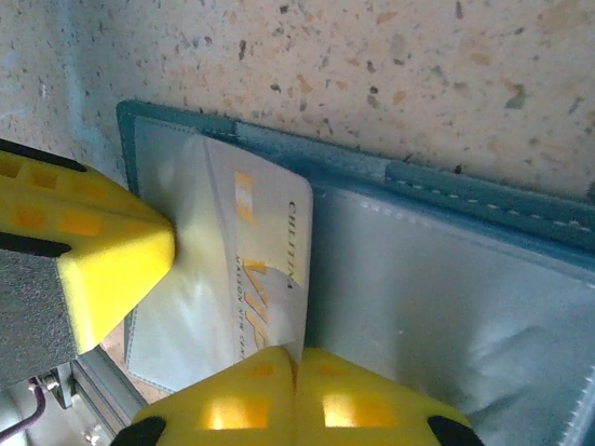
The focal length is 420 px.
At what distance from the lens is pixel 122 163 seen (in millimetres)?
151

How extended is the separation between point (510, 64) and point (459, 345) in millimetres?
48

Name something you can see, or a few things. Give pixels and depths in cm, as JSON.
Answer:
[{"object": "silver-grey credit card marked VIP", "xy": [266, 241], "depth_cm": 9.6}]

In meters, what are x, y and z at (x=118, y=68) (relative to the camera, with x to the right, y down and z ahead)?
(-0.058, -0.050, 0.132)

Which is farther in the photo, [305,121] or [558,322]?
[305,121]

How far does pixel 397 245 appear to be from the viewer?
8.0 cm

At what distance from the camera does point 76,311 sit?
107 mm

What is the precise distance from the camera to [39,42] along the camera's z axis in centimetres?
16.6

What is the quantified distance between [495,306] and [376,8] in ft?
0.177

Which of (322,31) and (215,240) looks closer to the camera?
(322,31)

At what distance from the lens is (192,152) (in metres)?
0.114

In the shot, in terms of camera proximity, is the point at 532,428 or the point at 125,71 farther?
the point at 125,71

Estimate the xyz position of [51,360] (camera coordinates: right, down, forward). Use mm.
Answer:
(-66, 37, 112)

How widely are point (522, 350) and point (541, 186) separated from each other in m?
0.027

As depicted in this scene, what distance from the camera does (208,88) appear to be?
0.349 ft

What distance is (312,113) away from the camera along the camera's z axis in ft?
0.288

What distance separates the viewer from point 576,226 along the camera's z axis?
6.2cm

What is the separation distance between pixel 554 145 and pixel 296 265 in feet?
0.167
